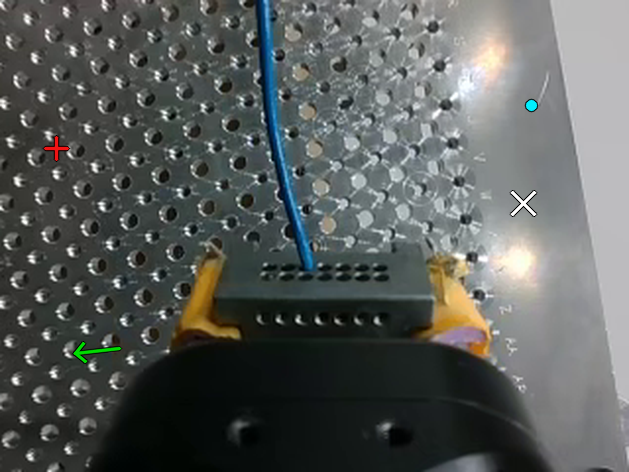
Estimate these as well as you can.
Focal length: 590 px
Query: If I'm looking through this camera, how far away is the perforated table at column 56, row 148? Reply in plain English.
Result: Roughly 31.3 centimetres.
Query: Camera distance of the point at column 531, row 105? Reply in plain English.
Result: That's 31.8 centimetres.
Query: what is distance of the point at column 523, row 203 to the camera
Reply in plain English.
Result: That's 31.8 centimetres.
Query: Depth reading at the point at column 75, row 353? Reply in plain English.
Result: 31.5 centimetres from the camera.
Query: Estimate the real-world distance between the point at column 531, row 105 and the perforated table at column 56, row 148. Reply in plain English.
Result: About 25.2 centimetres.
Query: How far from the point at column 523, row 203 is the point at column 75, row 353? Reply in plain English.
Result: Somewhere around 25.2 centimetres.
